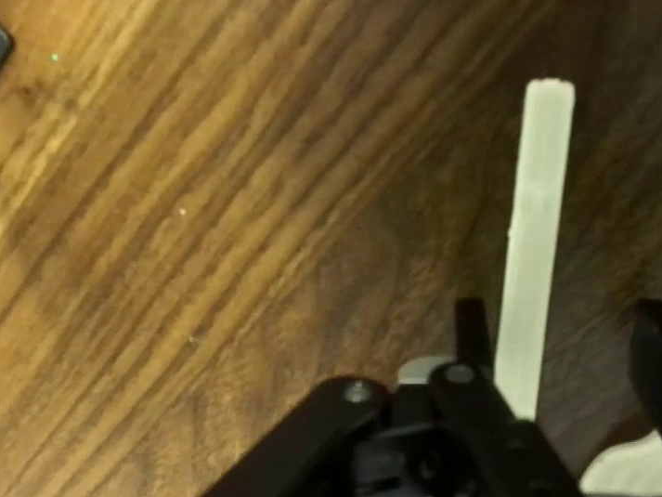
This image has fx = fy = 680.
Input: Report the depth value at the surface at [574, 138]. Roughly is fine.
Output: About 0.15 metres.
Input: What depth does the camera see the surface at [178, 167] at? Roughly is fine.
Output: Maybe 0.17 metres.
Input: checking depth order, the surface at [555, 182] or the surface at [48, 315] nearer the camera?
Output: The surface at [555, 182] is nearer the lens.
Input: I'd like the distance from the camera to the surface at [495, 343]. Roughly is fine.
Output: About 0.18 metres from the camera.
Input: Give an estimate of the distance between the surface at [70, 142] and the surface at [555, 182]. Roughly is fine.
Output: Around 0.12 metres, point to point.
